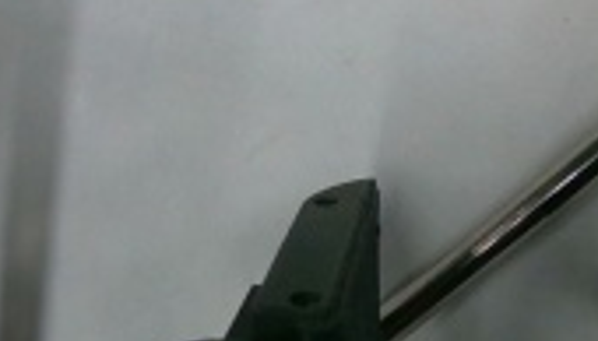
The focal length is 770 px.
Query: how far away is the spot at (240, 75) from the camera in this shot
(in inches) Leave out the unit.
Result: 5
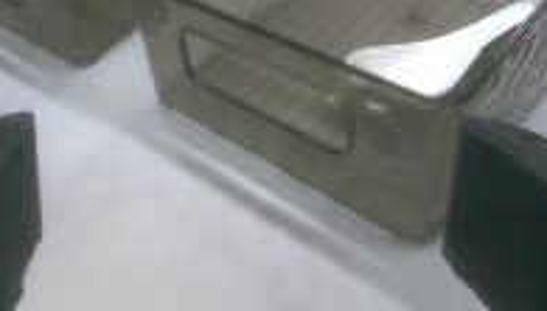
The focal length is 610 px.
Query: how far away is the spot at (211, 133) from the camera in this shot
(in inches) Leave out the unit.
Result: 11
